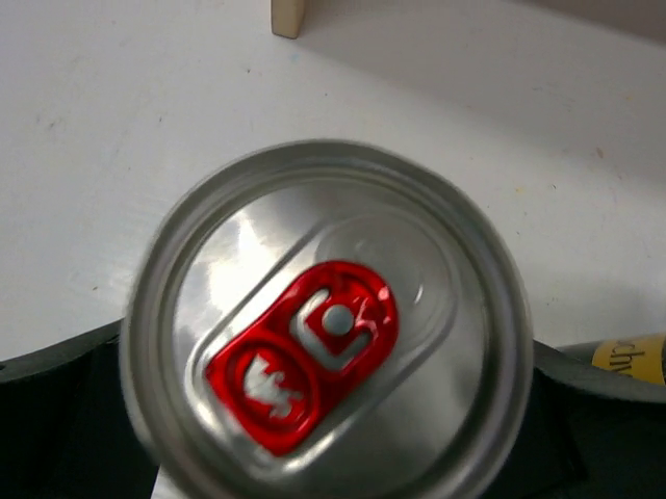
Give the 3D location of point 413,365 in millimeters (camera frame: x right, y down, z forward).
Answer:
(15, 21, 75)

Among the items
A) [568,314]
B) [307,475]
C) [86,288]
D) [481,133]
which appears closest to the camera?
[307,475]

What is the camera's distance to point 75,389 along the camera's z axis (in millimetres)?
78

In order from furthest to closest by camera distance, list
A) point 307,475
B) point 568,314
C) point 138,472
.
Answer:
point 568,314, point 138,472, point 307,475

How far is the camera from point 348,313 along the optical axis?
2.90 inches

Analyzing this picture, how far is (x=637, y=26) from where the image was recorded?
0.28 m

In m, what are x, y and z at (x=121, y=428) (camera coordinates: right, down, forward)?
(-0.050, 0.042, 0.095)

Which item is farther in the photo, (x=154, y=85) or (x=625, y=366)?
(x=154, y=85)

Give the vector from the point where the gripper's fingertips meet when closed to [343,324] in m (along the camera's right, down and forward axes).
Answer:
(0.008, -0.005, -0.076)

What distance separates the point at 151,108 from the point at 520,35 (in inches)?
9.04

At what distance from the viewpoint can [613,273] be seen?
213 mm

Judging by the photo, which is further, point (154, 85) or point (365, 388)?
point (154, 85)

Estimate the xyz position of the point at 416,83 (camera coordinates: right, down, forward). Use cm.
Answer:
(5.0, -9.8, 23.6)

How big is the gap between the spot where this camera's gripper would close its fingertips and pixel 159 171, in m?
0.11

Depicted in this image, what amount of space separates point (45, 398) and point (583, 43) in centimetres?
33.2

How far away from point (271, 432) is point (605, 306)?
0.20 m

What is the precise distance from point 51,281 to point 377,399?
6.58 inches

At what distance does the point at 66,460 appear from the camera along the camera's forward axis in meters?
0.08

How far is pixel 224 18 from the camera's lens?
9.18 inches

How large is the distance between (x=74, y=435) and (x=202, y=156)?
152 mm

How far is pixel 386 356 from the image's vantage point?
73mm

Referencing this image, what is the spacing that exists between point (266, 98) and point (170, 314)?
0.17m

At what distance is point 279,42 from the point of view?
0.763 ft

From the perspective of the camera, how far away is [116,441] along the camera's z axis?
0.09m

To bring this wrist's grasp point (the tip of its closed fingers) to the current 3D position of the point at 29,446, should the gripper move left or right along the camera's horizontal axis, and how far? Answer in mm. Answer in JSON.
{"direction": "left", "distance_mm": 44}

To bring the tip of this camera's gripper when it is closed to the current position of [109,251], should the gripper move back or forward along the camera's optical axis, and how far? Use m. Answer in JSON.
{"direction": "forward", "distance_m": 0.034}

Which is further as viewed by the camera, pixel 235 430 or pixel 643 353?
pixel 643 353
